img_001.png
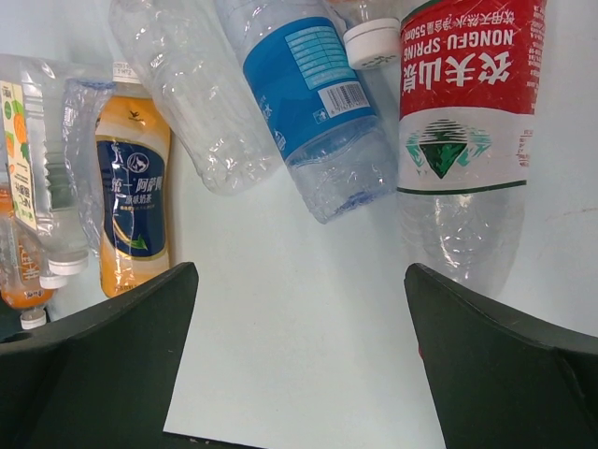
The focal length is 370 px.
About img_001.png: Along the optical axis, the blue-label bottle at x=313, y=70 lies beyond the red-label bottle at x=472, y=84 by 44 millimetres.
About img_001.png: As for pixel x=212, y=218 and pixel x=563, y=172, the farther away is pixel x=212, y=218.
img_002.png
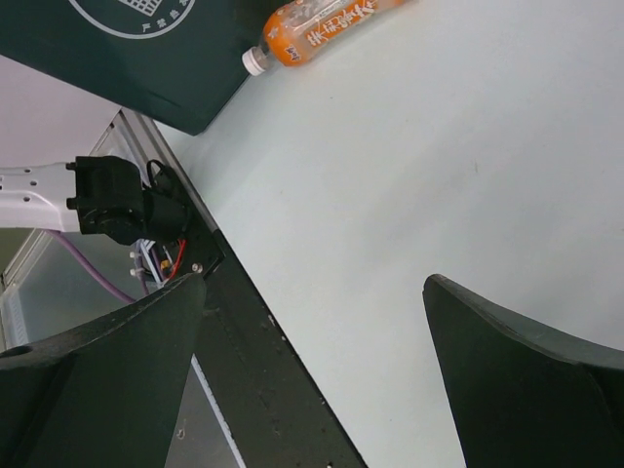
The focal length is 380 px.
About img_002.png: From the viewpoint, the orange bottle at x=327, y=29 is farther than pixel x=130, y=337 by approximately 324 millimetres.
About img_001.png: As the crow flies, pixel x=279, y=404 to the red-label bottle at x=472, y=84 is 314 millimetres.
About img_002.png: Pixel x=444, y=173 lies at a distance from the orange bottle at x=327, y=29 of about 208 millimetres.
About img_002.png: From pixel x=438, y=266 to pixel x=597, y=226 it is 123 millimetres.
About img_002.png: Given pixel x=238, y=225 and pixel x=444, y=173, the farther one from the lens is pixel x=238, y=225.
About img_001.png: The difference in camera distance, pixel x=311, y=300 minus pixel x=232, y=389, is -79 millimetres.
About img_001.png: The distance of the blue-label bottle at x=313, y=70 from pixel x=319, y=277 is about 157 millimetres.
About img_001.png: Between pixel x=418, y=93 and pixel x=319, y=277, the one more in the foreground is pixel x=418, y=93.
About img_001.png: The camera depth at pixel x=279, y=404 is 346 millimetres.
